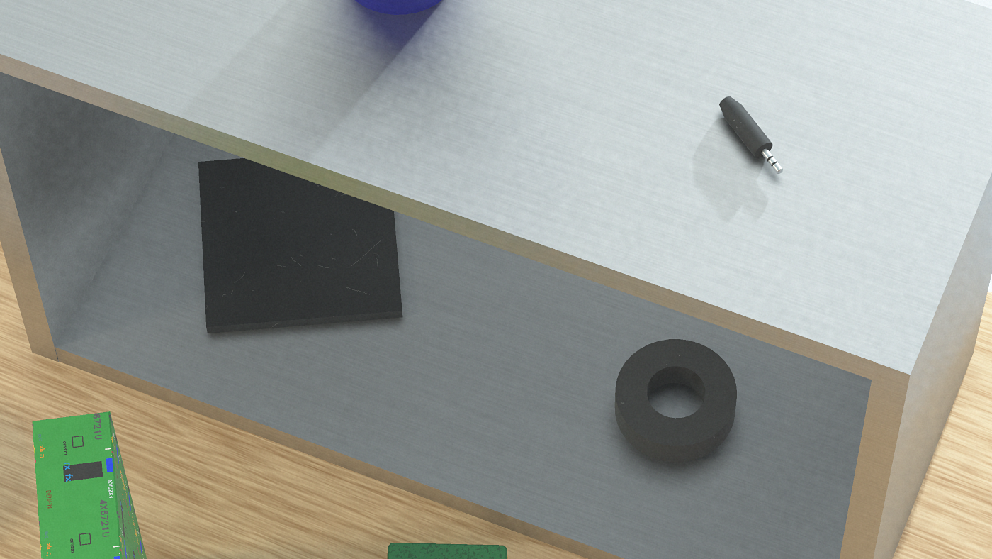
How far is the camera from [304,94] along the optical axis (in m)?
1.516

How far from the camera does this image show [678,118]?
4.943 feet

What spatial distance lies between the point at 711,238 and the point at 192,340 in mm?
418

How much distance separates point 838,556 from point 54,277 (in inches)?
17.73

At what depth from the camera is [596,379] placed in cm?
177.3

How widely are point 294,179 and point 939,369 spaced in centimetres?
42.5

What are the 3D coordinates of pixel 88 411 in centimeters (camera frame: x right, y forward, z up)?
(-22.6, 178.7, -7.3)

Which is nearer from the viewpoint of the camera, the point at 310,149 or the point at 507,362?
the point at 310,149

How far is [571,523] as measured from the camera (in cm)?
172.9

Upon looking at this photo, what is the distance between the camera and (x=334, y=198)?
1827 millimetres

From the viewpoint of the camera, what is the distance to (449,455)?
1.751m

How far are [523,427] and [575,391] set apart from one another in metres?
0.036

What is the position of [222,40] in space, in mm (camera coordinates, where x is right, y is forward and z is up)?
(-130, 1532, 114)

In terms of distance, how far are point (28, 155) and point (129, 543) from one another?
0.208 metres

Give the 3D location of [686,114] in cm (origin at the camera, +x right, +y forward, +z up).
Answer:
(8.9, 150.7, 7.7)

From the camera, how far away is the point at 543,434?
1.756 m

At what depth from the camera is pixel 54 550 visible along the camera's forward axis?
5.092 ft

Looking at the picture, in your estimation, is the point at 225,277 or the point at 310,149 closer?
the point at 310,149

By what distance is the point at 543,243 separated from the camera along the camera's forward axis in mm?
1473

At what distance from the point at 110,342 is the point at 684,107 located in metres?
0.429
